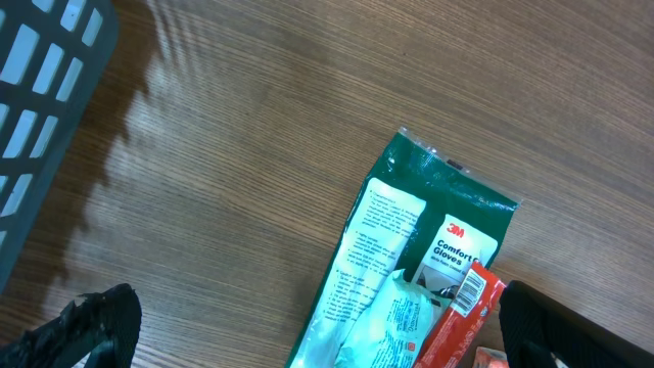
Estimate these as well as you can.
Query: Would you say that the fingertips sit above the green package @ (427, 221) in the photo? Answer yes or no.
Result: No.
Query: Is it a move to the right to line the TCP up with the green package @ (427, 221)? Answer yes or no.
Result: Yes.
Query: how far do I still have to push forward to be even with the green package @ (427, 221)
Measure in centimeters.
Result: Around 16.0 cm forward.
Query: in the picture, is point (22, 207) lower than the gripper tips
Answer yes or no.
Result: No.
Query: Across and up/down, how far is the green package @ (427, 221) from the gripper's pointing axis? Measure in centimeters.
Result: Move 8.2 cm right and 7.4 cm down.
